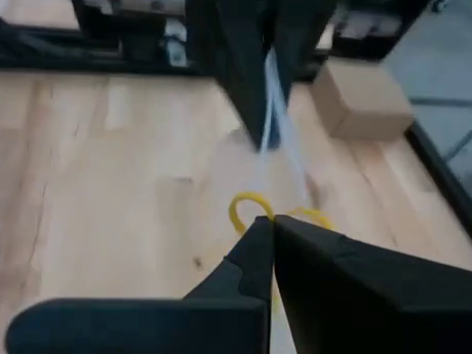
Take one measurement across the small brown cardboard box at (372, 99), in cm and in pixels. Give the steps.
True size ≈ 12.6 cm
Edge pixels: (313, 98), (407, 101)
Size in pixels = √((407 - 313)² + (101 - 98)²) = 94 px
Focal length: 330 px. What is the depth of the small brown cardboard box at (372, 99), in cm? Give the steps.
Depth = focal length × true size / size in pixels = 330 × 12.6 / 94 = 44.2 cm
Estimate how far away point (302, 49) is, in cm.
16.3
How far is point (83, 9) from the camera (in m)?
0.166
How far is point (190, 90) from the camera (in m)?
0.447
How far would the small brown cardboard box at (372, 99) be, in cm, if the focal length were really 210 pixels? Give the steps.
Depth = focal length × true size / size in pixels = 210 × 12.6 / 94 = 28.1 cm
